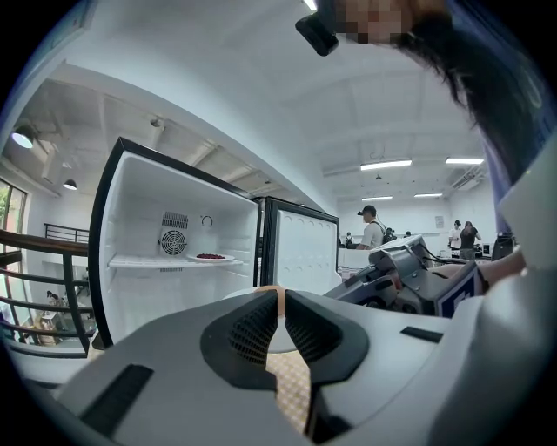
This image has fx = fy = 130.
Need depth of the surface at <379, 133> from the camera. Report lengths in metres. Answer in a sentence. The surface at <379, 133> has a depth from the camera of 2.36 m.
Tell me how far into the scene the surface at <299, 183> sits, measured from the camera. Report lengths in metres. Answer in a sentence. In camera coordinates, the surface at <299, 183> has a depth of 2.67 m.
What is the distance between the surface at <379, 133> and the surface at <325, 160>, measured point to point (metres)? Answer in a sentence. As the crow flies, the surface at <379, 133> to the surface at <325, 160> is 1.66 m.
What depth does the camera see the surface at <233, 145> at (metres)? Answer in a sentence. The z-distance from the camera to the surface at <233, 145> is 1.35 m.
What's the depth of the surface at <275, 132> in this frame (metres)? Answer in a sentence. Looking through the camera, the surface at <275, 132> is about 1.95 m away.
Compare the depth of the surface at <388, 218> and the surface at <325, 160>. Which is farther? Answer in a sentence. Comparing the surface at <325, 160> and the surface at <388, 218>, the more distant object is the surface at <388, 218>.
